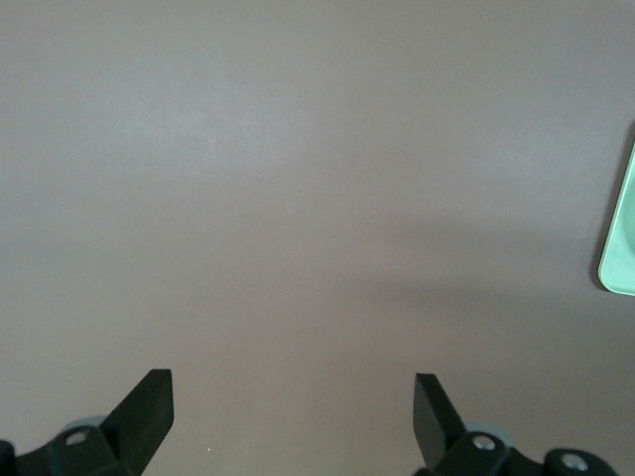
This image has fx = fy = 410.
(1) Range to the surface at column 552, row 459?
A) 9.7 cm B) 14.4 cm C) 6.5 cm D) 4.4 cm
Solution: A
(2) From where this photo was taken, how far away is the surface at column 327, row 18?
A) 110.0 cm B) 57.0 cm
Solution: B
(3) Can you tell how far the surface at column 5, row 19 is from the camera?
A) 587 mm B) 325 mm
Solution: A
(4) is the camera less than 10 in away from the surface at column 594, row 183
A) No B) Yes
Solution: A
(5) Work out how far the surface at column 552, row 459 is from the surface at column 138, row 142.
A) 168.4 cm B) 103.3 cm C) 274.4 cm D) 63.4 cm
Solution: D
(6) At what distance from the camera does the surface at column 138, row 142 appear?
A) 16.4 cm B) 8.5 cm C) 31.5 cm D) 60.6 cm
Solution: D
